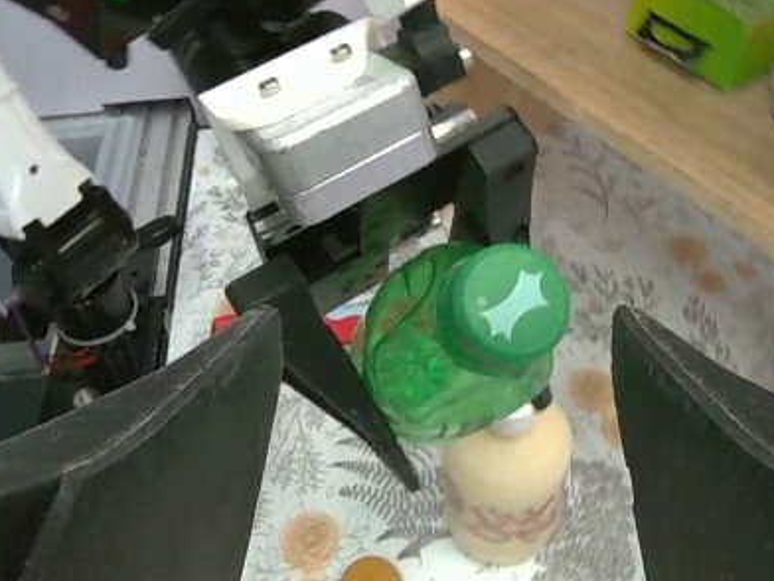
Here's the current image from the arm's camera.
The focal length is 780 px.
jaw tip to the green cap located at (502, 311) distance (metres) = 0.04
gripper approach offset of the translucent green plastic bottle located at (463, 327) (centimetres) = 2
